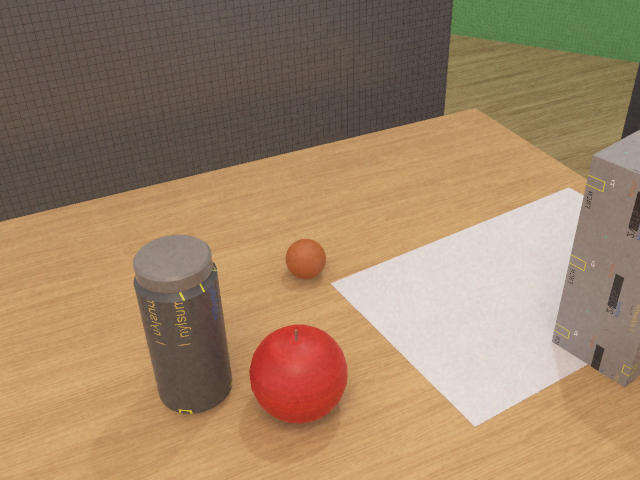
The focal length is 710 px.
How much further from the lens than the spot at pixel [625, 165] is the spot at pixel [13, 300]? Report lengths in cm. Roughly is fine. Digits only.

20

Looking at this photo, what's the depth of the ball at [305, 258]? Report lengths in cm. Roughly is fine. Digits only.

73

From the camera's point of view, is the jar at [183, 322] or the spot at pixel [36, 346] farther away?

spot at pixel [36, 346]

